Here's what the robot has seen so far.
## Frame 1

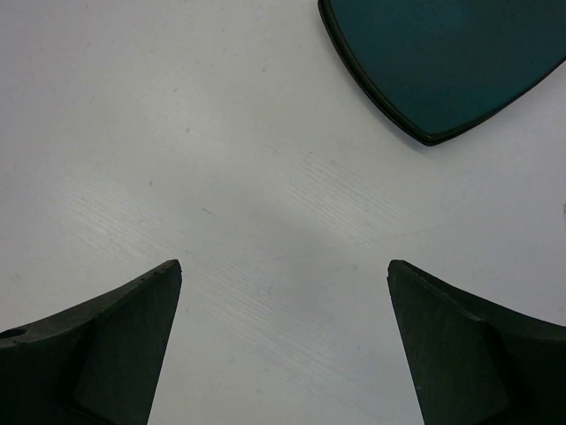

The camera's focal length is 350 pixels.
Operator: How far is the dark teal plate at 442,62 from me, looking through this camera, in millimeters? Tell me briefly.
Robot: I'd estimate 305 mm.
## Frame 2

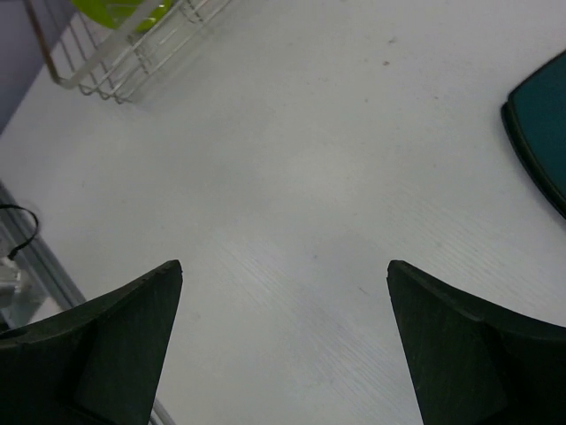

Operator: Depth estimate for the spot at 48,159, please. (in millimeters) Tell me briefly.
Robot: Its depth is about 584 mm.
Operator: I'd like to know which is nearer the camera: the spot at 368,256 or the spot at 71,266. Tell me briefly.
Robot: The spot at 368,256 sits closer.
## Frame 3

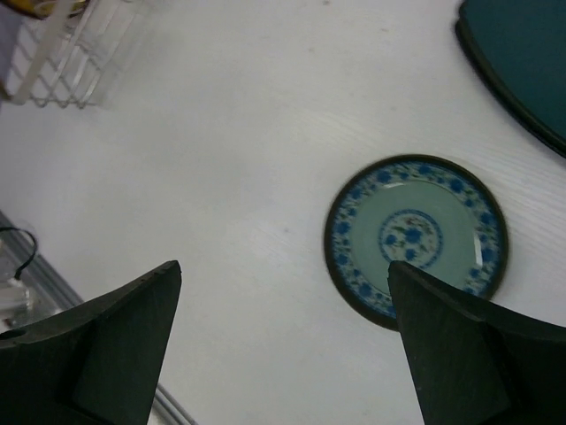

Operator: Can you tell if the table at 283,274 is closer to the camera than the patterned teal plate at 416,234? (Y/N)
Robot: N
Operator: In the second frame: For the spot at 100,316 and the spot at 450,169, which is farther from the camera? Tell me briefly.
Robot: The spot at 450,169 is more distant.
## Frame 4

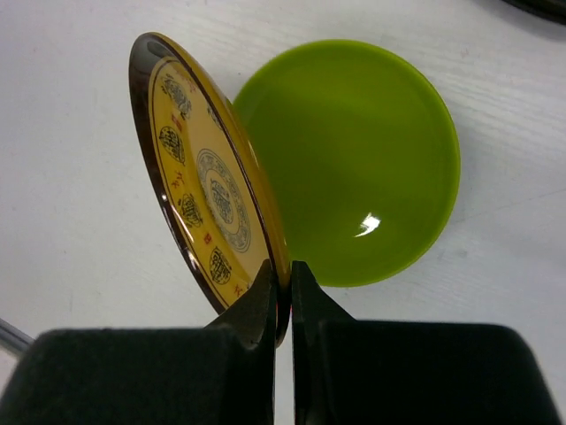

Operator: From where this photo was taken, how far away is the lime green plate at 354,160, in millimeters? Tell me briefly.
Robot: It's 220 mm away.
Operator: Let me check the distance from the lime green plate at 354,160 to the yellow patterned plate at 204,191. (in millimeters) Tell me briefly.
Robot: It comes to 94 mm.
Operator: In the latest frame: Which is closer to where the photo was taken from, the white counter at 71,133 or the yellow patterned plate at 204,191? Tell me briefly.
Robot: The yellow patterned plate, I think.
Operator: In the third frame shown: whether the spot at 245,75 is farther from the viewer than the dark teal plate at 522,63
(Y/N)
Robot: Y
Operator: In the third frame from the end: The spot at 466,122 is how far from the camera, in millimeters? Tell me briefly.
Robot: It's about 347 mm away.
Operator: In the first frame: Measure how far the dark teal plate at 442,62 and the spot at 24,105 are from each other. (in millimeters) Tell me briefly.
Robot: 407 mm or so.
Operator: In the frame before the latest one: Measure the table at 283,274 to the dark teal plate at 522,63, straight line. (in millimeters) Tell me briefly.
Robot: Somewhere around 271 mm.
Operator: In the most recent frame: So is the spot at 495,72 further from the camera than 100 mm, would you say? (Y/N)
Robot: Y
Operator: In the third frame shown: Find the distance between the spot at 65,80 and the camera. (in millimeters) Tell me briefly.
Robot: Depth: 531 mm.
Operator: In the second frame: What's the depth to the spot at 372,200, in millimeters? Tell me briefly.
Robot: Depth: 369 mm.
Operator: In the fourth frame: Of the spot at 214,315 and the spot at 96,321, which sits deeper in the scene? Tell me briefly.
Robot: The spot at 96,321, by depth.
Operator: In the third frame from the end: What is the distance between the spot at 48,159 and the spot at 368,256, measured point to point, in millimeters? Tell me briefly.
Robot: 556 mm or so.
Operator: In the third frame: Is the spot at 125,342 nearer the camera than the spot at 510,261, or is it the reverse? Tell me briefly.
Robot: The spot at 125,342 is in front.
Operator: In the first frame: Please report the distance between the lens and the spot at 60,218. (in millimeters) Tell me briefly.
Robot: Maybe 346 mm.
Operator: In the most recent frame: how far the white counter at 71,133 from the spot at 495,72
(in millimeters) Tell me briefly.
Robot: Around 330 mm.
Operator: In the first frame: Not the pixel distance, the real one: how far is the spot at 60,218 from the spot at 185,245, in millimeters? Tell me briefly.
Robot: Looks like 131 mm.
